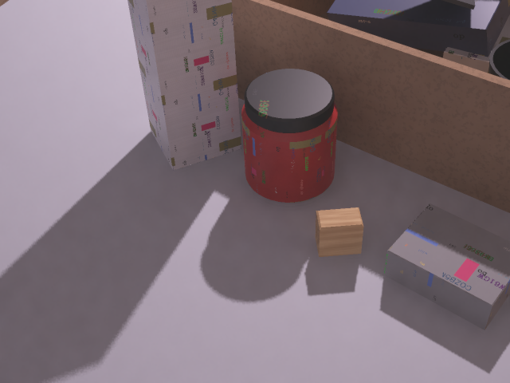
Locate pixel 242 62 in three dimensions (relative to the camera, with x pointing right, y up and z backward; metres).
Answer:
(-0.012, 0.130, -0.707)

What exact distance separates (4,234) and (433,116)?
38.4 centimetres

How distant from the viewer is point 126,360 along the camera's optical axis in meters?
0.511

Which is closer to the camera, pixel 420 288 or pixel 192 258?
pixel 420 288

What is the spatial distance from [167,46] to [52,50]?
1.008 ft

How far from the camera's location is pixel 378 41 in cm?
59.0

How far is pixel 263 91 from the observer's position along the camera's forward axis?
588mm

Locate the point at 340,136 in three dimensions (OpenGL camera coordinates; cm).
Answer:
(8.3, 5.3, -68.1)

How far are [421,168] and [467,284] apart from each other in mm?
155

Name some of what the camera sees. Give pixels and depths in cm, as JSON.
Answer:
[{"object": "block", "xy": [339, 231], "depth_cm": 55.6}]

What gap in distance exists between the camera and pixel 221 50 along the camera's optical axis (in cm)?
60.0

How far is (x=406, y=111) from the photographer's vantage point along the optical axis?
61.1cm

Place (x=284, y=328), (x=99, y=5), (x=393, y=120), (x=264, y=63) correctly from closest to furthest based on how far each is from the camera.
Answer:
(x=284, y=328) < (x=393, y=120) < (x=264, y=63) < (x=99, y=5)

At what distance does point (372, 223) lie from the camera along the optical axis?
602 mm

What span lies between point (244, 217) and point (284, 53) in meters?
0.165

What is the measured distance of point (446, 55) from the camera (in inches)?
28.76

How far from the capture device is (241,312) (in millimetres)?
539

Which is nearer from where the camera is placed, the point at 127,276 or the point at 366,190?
the point at 127,276
